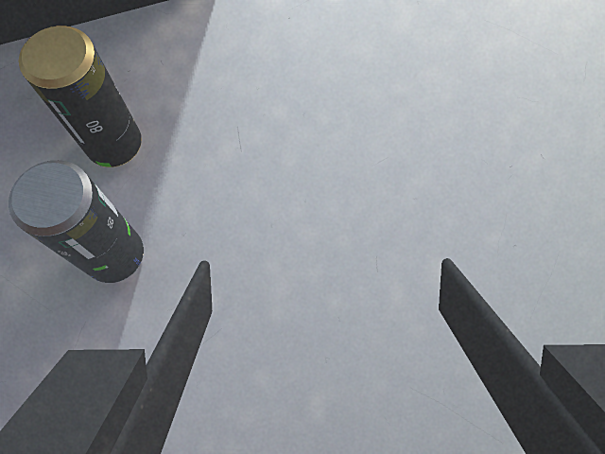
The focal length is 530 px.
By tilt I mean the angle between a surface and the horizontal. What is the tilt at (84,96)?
90°

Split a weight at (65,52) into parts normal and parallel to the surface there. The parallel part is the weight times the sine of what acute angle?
0°

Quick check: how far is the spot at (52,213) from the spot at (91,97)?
10.7 centimeters

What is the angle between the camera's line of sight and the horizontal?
70°

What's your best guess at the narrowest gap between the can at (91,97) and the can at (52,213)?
5.6 centimeters

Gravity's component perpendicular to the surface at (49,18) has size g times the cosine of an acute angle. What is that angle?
90°

